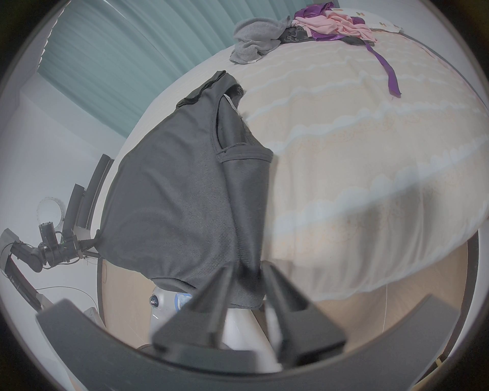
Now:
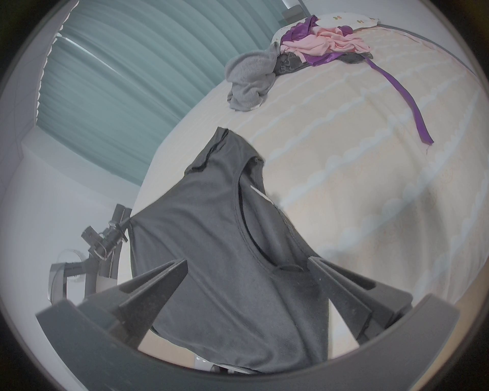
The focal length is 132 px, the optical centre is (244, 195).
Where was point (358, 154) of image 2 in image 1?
[322, 89]
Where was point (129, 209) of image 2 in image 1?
[112, 160]
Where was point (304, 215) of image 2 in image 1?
[262, 123]
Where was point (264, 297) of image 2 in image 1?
[210, 188]
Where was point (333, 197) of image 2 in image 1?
[290, 111]
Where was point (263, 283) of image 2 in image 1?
[213, 175]
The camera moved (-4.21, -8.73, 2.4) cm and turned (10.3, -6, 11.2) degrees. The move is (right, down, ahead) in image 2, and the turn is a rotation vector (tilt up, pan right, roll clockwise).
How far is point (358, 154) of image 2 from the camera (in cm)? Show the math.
Same point in image 1: (322, 89)
Lens distortion: too large to triangulate
Estimated depth ≈ 11.9 cm
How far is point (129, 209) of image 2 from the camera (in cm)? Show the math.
Same point in image 1: (112, 160)
Lens distortion: too large to triangulate
Estimated depth ≈ 189.2 cm
